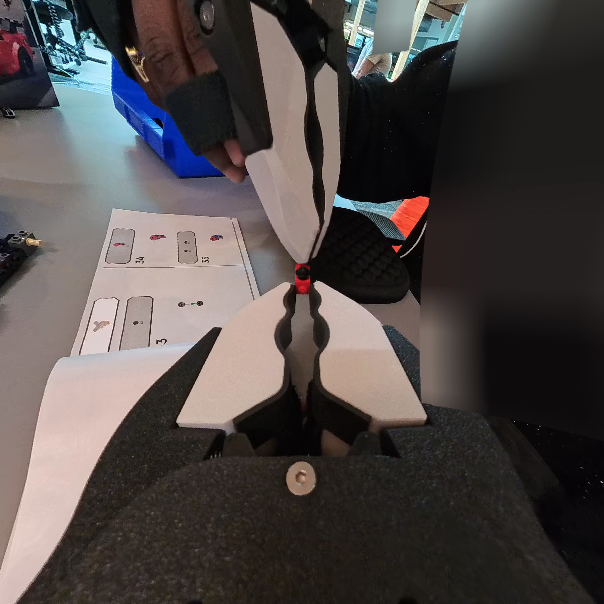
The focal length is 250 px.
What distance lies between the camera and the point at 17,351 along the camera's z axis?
0.153 m

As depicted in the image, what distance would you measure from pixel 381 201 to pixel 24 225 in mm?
395

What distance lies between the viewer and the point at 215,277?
23.4cm

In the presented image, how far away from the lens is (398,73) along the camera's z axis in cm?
403.6

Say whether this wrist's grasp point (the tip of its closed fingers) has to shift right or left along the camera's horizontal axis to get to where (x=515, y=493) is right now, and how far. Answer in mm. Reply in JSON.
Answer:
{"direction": "right", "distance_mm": 43}

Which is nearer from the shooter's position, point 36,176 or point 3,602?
point 3,602

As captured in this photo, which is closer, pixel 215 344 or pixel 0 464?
pixel 215 344

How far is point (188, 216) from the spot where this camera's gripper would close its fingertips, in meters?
0.219

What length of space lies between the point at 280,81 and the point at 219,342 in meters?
0.097

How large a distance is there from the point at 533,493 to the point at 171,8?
29.4cm

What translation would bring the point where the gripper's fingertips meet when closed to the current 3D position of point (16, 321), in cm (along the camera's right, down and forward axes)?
(-18.6, 2.2, 2.1)

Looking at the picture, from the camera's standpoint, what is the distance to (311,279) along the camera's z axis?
0.255 metres

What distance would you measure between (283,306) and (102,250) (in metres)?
0.214

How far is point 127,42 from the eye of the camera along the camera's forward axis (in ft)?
0.367

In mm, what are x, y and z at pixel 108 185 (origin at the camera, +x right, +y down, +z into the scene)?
(-230, -139, 302)

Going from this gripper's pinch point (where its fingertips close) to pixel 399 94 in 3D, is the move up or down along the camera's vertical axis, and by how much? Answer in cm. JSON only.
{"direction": "up", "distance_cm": 21.8}

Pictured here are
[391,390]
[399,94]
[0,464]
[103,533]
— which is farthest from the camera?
[399,94]

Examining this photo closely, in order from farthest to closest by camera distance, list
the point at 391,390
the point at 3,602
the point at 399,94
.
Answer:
1. the point at 399,94
2. the point at 3,602
3. the point at 391,390

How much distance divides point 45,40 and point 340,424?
5051 millimetres

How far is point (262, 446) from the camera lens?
14.4 centimetres

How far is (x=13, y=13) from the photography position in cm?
34.9

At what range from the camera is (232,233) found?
0.292m

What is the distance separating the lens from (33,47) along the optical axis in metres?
0.378

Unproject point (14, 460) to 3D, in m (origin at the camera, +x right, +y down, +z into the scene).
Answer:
(-0.136, 0.075, 0.120)

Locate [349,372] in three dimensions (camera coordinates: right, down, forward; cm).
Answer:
(1.4, 2.1, 7.6)

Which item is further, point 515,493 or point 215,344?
point 215,344

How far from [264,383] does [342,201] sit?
1.380 feet
